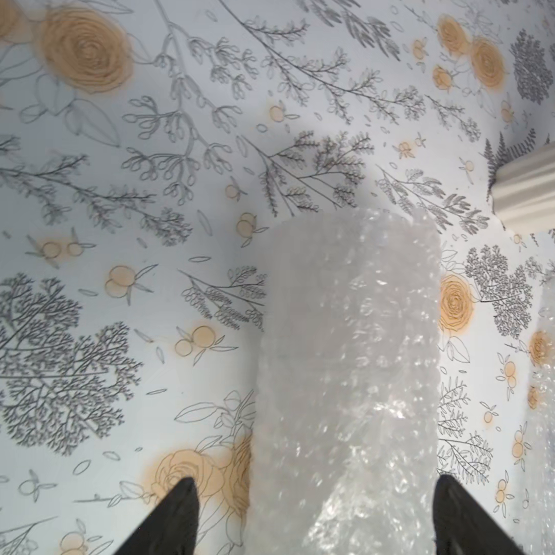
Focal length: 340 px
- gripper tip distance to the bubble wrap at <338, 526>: 46 millimeters
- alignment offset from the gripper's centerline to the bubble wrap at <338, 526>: 10 millimeters right, 42 millimeters down
